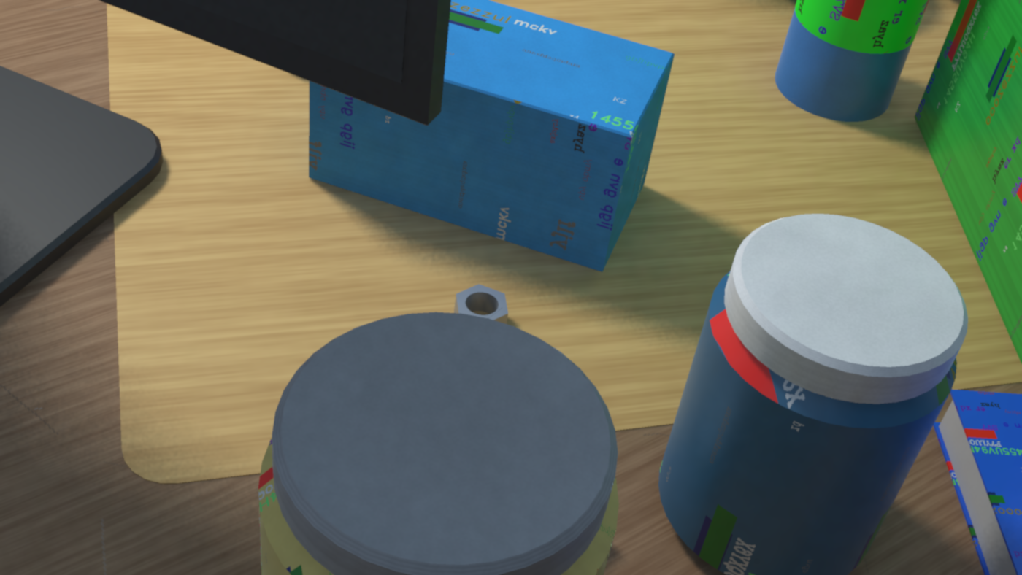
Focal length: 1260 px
Roughly how far is the spot at <113, 414> from the jar at <809, 395> in the actual scene (centimeters)?
Answer:
24.0 centimetres
Which is further off, the box at <510, 133> or the spot at <682, 36>?
Answer:
the spot at <682, 36>
From where this photo was taken, how far away is the jar at <809, 395> (centimeters)?
Answer:
35.7 centimetres
is the camera less than 70 centimetres away from the spot at <758, 429>
Answer yes or no.
Answer:
yes
